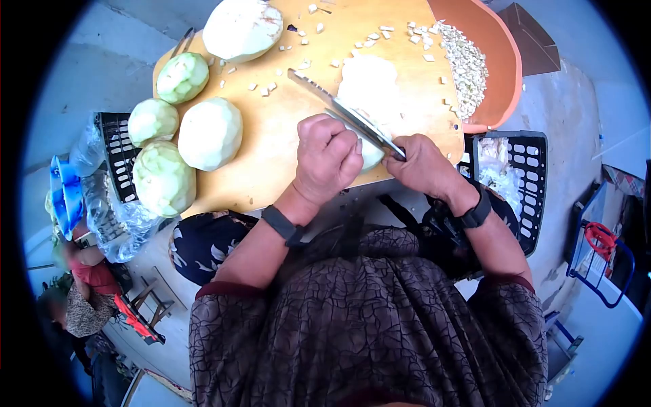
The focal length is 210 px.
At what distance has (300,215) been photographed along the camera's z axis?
0.276m

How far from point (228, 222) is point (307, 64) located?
28.9cm

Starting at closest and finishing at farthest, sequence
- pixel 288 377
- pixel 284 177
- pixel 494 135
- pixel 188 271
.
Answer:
pixel 288 377
pixel 188 271
pixel 284 177
pixel 494 135

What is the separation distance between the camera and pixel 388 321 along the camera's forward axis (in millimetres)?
182

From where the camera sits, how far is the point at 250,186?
34.0 cm

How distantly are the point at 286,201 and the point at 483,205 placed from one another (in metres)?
0.262

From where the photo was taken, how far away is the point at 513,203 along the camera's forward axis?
21.89 inches

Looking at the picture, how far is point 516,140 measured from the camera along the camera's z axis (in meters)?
0.539

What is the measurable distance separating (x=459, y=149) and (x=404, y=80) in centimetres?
16.9

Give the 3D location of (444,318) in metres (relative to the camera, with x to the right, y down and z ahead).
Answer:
(0.106, 0.117, 0.178)

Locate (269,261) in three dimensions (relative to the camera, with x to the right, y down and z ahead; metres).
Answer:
(-0.098, 0.073, 0.262)

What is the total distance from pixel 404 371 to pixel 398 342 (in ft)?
0.101

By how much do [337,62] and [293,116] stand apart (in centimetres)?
11.7

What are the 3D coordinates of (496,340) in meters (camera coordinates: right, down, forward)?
(0.174, 0.150, 0.150)

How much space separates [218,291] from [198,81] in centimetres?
30.7

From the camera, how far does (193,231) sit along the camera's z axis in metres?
0.240

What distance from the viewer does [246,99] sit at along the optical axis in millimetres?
289

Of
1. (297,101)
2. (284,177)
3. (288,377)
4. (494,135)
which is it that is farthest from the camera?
(494,135)

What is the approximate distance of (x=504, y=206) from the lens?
0.954 ft

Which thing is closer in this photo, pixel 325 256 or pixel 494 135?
pixel 325 256

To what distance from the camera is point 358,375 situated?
0.135 metres

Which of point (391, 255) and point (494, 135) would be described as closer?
point (391, 255)

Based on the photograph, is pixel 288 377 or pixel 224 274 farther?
pixel 224 274
